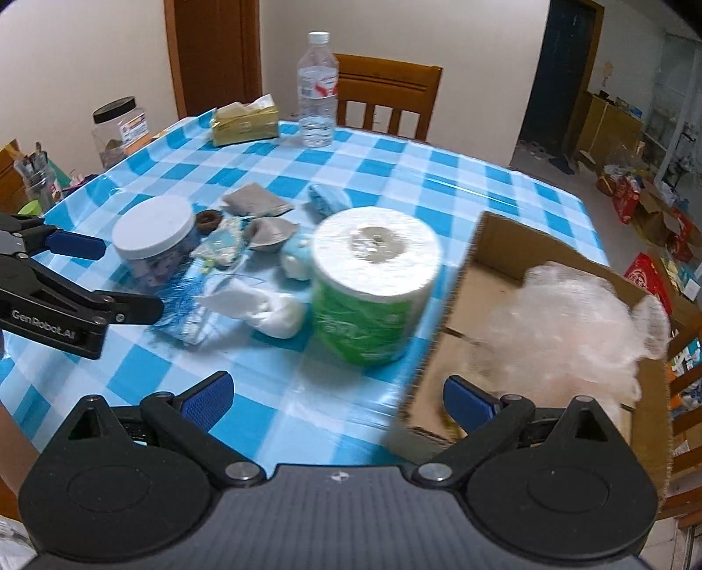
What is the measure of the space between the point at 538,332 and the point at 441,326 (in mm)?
68

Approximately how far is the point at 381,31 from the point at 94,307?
2.081m

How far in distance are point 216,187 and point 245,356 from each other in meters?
0.303

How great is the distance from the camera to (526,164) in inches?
92.32

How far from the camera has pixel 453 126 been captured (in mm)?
1768

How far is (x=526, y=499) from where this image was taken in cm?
4.7

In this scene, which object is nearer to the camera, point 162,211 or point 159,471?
point 159,471

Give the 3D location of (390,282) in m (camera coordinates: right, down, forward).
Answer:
(0.032, -0.012, 0.211)

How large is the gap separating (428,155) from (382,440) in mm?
511

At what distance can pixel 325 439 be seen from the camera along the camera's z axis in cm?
23.5

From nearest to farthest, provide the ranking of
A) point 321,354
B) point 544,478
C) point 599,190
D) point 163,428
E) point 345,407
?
point 544,478 < point 163,428 < point 345,407 < point 321,354 < point 599,190

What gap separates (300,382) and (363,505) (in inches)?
8.63

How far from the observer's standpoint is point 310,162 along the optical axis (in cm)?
50.7

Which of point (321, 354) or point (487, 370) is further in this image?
point (321, 354)

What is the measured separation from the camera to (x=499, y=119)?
161.4cm

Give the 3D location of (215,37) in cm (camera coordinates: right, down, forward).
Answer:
(-82.4, -171.9, 149.4)

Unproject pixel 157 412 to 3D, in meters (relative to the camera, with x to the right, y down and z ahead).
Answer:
(-0.053, 0.033, 0.080)

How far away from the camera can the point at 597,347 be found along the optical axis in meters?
0.160

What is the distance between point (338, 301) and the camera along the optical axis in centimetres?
22.2

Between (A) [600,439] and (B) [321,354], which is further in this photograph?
(B) [321,354]

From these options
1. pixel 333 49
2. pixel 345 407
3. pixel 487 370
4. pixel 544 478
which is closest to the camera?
pixel 544 478

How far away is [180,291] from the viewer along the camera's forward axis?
28.5 centimetres

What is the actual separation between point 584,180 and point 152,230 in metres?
3.499
